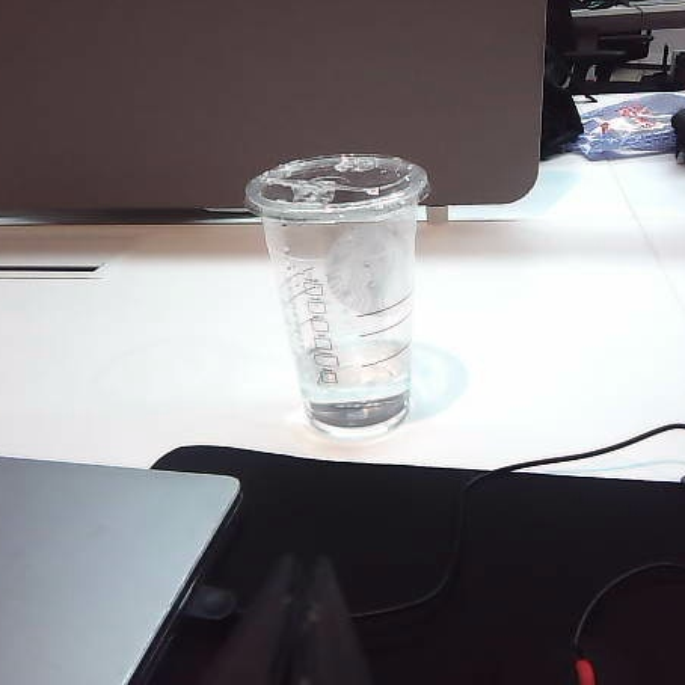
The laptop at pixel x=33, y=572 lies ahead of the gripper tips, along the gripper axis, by 12.8 centimeters.
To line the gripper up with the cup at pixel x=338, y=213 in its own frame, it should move 1.2 centimeters to the left and 4.5 centimeters down.
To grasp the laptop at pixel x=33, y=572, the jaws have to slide left.
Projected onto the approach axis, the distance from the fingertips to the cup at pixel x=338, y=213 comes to 24.3 centimeters.
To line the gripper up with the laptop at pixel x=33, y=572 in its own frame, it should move 13.7 centimeters to the left and 16.1 centimeters down.
